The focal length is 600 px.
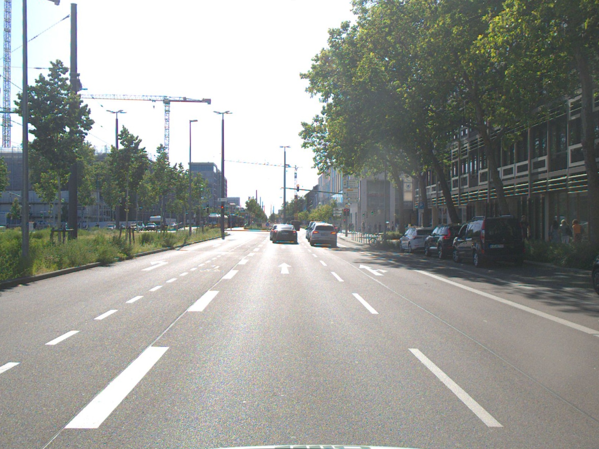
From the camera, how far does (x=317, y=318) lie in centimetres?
961

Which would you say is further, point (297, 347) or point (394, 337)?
point (394, 337)

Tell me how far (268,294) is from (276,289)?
948mm

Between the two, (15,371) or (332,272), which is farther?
(332,272)

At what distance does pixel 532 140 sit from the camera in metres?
39.1

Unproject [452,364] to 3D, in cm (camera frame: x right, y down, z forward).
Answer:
(167, 146, 665)

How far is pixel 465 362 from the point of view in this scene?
6759 millimetres

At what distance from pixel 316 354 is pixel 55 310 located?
16.1 ft

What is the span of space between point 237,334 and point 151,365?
6.42 ft

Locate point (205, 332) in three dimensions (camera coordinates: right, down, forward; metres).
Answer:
(-1.27, 1.40, 8.19)

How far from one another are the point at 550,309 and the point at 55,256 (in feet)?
42.8

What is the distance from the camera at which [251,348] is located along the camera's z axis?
719cm

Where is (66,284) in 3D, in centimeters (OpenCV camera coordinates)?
(-524, 129, 1351)

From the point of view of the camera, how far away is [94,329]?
27.1 feet

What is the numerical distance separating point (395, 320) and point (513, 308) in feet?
10.2

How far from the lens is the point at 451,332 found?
8.57m

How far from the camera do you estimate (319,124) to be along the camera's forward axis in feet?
174

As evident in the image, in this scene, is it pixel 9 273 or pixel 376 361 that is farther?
pixel 9 273

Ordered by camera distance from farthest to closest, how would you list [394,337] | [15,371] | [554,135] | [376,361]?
1. [554,135]
2. [394,337]
3. [376,361]
4. [15,371]

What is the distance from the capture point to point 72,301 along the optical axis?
1074cm

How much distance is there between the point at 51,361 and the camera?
6319 millimetres

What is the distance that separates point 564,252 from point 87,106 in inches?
692

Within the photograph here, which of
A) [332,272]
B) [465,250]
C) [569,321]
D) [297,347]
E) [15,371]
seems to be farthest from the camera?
[465,250]
